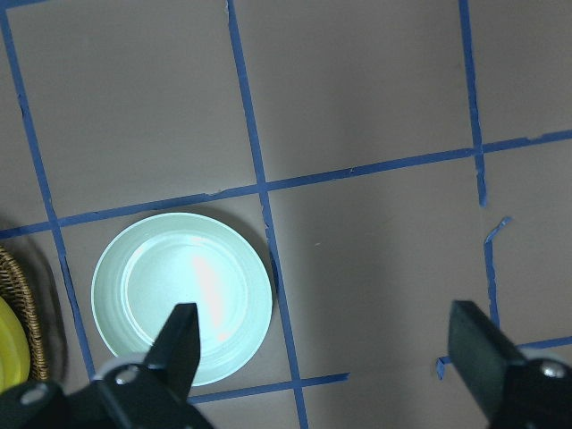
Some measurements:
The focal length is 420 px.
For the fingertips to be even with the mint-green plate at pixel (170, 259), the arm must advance 29.7 cm.
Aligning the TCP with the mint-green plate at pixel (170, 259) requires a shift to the left.
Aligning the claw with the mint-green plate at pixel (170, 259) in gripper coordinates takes 15.6 cm left and 7.7 cm down.
